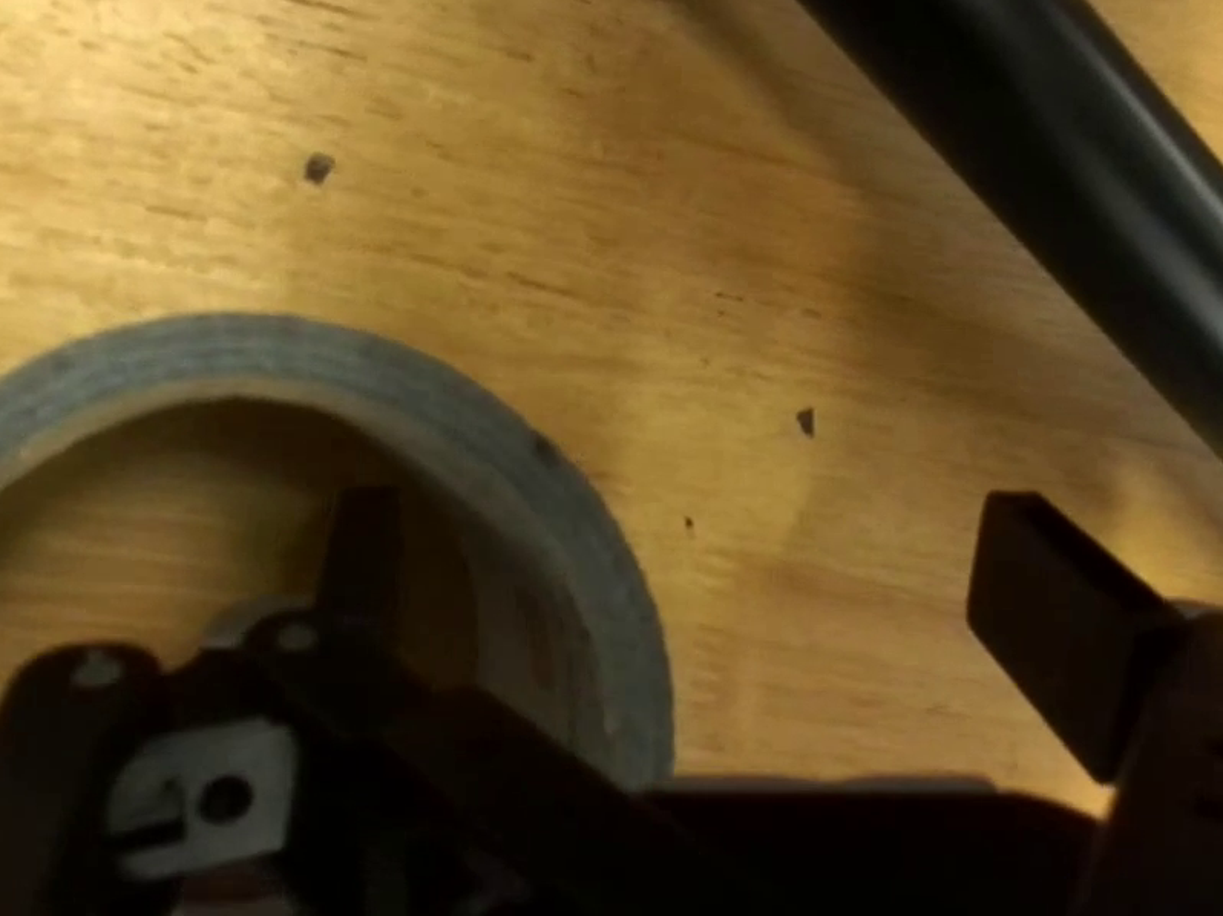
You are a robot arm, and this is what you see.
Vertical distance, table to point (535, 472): 50 mm.
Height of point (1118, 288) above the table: 35 mm.
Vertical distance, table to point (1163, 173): 42 mm.
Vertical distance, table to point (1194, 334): 38 mm.
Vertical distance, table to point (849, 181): 0 mm.
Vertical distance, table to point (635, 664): 50 mm.
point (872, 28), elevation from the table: 34 mm.
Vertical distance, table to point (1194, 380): 35 mm.
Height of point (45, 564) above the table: 0 mm.
